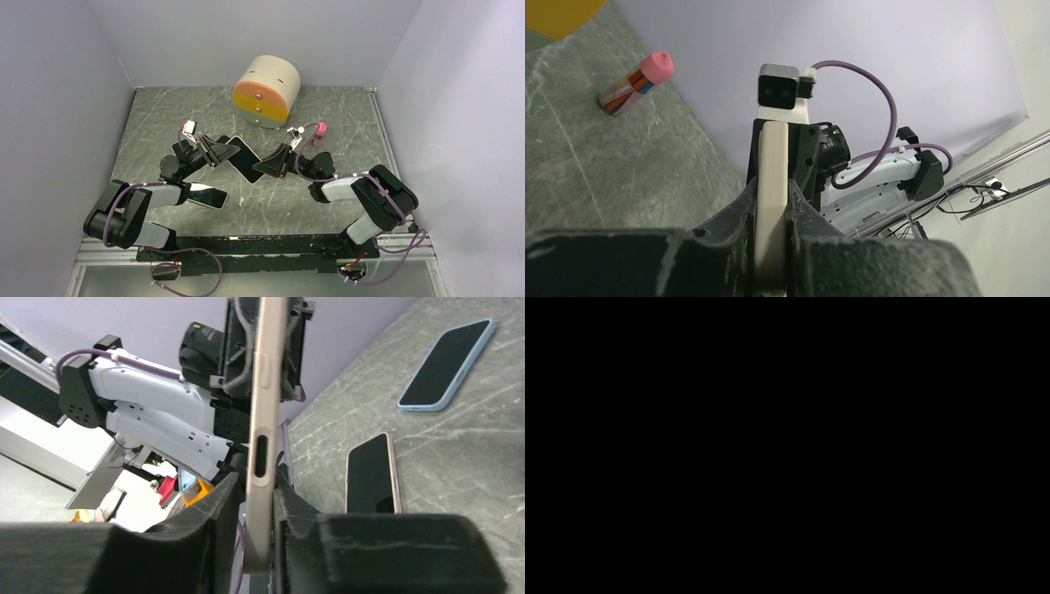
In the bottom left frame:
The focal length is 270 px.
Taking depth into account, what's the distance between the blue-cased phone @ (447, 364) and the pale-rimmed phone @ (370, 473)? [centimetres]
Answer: ~18.8 centimetres.
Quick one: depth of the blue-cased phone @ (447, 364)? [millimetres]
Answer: ~374 millimetres.
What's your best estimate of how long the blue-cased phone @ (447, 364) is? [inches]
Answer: ~6.0 inches.
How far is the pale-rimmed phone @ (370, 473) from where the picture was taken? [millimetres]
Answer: ~370 millimetres.
